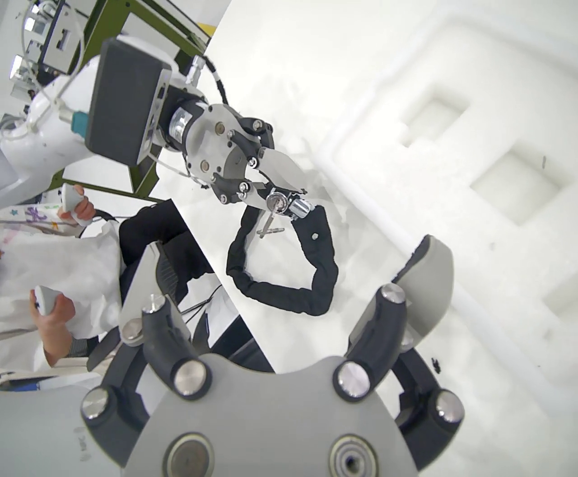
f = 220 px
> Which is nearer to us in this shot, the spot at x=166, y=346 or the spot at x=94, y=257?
The nearer one is the spot at x=166, y=346.
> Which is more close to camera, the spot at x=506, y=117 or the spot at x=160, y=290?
The spot at x=160, y=290 is in front.
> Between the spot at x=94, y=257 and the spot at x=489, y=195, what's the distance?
Close to 90 centimeters.
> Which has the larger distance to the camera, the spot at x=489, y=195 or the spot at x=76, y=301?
It's the spot at x=76, y=301.
